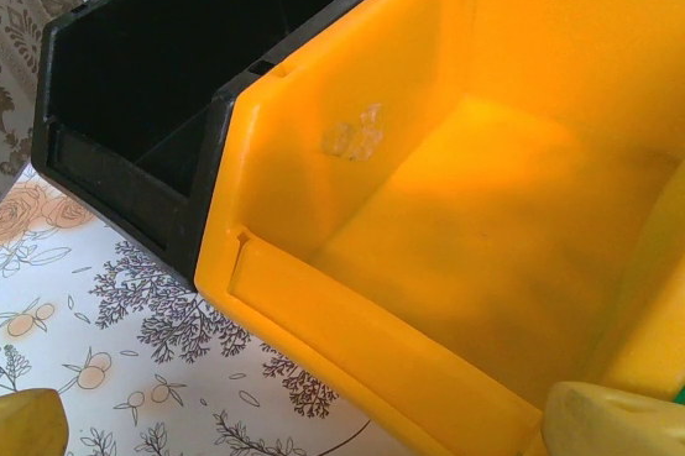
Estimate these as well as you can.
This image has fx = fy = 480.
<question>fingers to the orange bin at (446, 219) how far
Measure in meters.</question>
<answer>0.127 m</answer>
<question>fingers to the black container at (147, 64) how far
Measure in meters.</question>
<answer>0.202 m</answer>
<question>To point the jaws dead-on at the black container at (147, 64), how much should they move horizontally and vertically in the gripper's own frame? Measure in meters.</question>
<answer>0.075 m left / 0.042 m up</answer>
